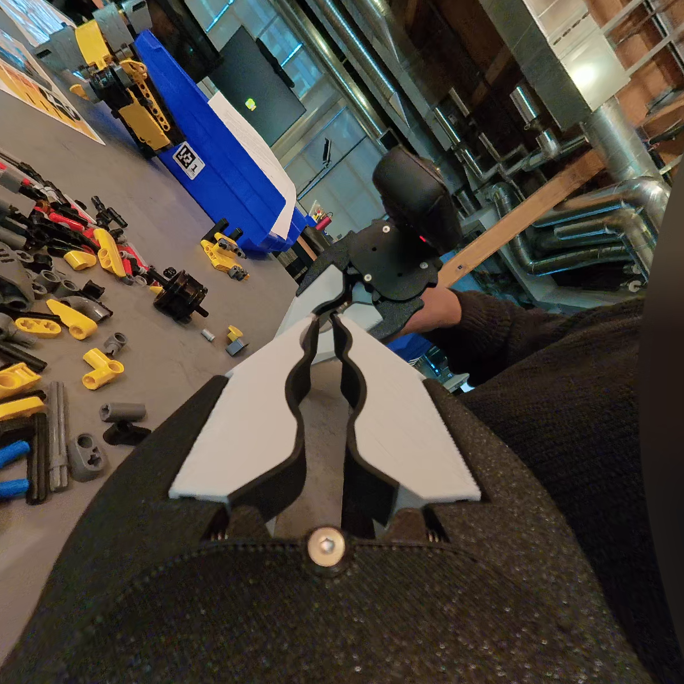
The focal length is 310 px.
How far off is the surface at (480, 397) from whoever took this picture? Approximately 311 mm.
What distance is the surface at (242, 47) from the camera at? Approximately 4608 mm.
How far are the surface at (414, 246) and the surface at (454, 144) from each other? Approximately 4697 mm.
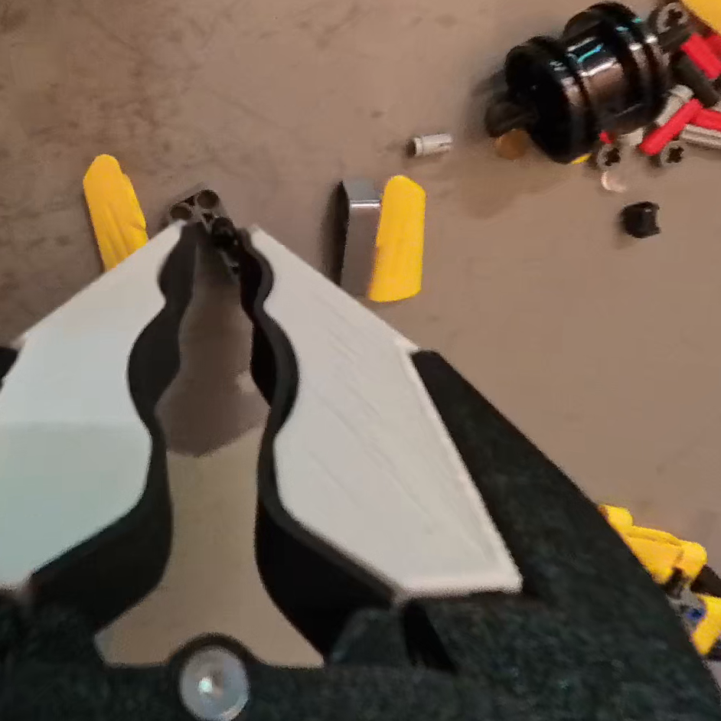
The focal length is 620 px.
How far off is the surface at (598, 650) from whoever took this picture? Approximately 68 mm.
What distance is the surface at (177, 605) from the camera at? Approximately 224 mm.
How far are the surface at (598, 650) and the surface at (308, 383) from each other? Approximately 44 mm.
